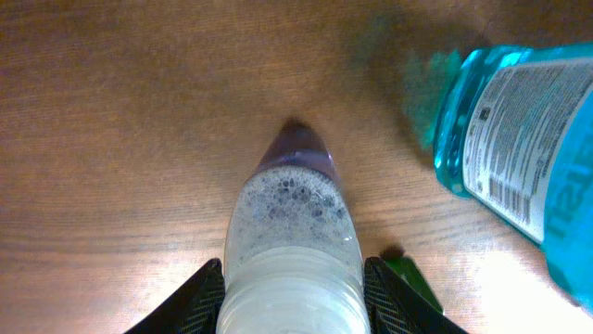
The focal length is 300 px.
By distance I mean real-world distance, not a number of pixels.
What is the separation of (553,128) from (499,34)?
10.4 centimetres

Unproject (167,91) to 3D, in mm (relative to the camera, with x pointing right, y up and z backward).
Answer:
(-84, 49, -192)

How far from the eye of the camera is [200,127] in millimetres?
196

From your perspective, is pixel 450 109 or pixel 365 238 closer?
pixel 450 109

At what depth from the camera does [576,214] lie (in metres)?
0.078

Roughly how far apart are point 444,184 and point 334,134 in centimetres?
7.0

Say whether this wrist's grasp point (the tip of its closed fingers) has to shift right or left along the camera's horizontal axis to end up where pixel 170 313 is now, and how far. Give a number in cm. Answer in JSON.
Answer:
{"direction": "left", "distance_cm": 2.5}

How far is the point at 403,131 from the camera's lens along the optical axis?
18.5 cm

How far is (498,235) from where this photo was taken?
7.75 inches

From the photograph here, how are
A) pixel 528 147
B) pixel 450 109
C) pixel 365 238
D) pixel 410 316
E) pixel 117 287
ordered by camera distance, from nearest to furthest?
pixel 410 316 < pixel 528 147 < pixel 450 109 < pixel 365 238 < pixel 117 287

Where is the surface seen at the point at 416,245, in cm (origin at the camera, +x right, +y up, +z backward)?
(8.0, -5.3, -20.4)

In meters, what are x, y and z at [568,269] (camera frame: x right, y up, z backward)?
(0.074, -0.028, -0.081)

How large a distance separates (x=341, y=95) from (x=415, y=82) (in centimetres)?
4.4

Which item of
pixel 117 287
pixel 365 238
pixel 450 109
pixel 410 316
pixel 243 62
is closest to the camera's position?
pixel 410 316

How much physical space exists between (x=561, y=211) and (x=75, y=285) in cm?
30.9

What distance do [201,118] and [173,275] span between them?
0.404 feet

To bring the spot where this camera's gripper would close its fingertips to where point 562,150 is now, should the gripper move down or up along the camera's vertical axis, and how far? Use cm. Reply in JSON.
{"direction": "up", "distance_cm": 3.9}

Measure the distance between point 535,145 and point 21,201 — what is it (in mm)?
313

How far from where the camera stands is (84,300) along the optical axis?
0.243 meters

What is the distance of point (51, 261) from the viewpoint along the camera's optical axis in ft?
0.774

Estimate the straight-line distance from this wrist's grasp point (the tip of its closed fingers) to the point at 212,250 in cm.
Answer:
14.2

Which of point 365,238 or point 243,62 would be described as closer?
point 243,62

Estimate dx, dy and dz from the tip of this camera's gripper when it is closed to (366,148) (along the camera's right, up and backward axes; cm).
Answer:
(4.4, 4.6, -9.4)

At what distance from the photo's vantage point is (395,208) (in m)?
0.198

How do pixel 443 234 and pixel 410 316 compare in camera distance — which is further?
pixel 443 234

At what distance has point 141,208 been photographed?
0.216 metres

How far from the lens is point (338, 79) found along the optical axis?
7.09 inches
